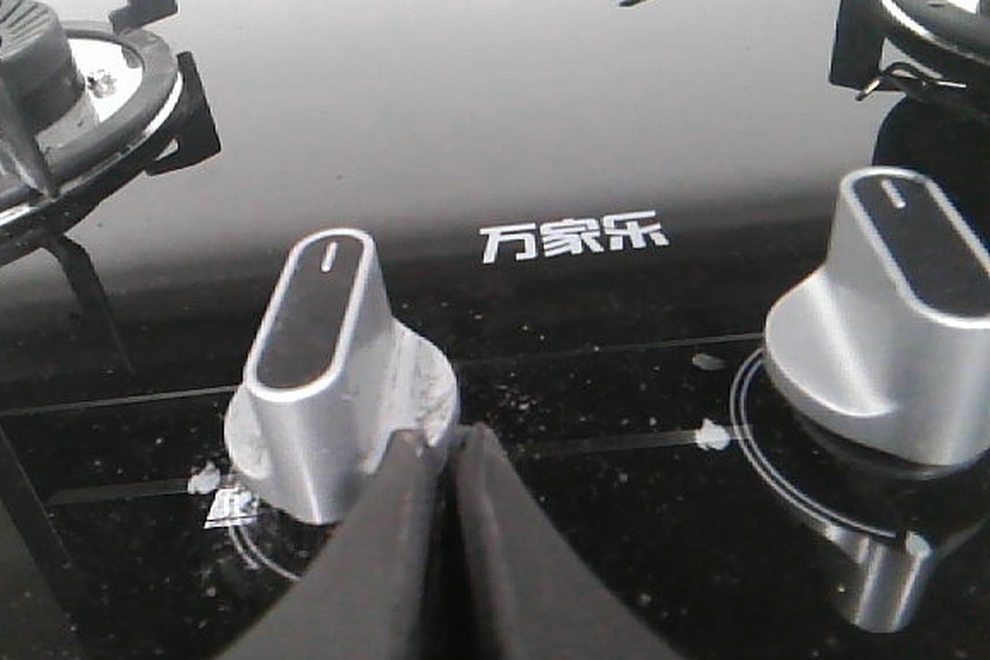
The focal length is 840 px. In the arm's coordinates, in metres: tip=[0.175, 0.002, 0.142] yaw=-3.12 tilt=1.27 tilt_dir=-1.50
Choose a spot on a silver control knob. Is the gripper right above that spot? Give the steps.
Silver control knob: at (332, 370)
Where the gripper would land: (465, 628)
Offset right in the picture ≈ -0.017 m
Offset up in the picture ≈ 0.019 m
Picture right, in the arm's axes = (cos(yaw), sin(yaw)) = (cos(-3.12), sin(-3.12)) = (-1.000, -0.022)
Picture up, in the arm's axes = (-sin(yaw), cos(yaw)) = (0.022, -1.000)
Move = offset right · picture right + offset up · picture up = -0.017 · (-1.000, -0.022) + 0.019 · (0.022, -1.000) = (0.017, -0.019) m
Target = tip + move = (0.175, 0.002) + (0.017, -0.019) = (0.192, -0.017) m
Distance to move = √(0.017² + (-0.019)²) = 0.025 m
Lined up (within 0.02 m)? 0.025 ≥ 0.02, so no
